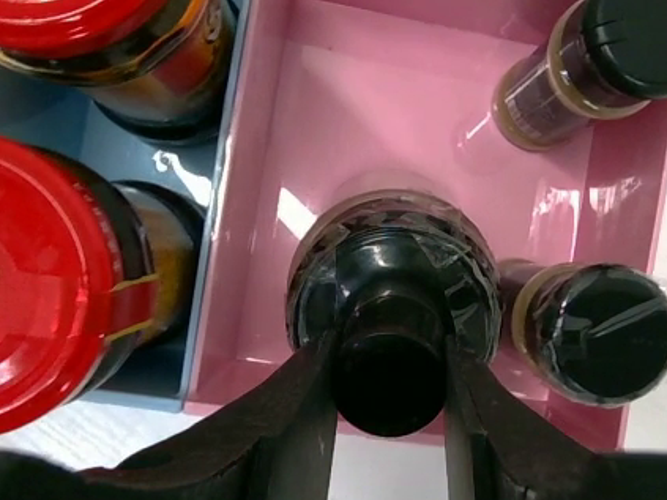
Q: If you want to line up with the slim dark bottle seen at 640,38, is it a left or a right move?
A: From what I can see, right.
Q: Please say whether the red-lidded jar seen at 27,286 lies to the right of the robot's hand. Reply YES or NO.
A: NO
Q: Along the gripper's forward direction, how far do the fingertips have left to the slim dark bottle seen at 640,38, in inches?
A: The slim dark bottle seen at 640,38 is 3.1 inches ahead.
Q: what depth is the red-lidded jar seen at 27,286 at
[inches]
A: 5.0 inches.
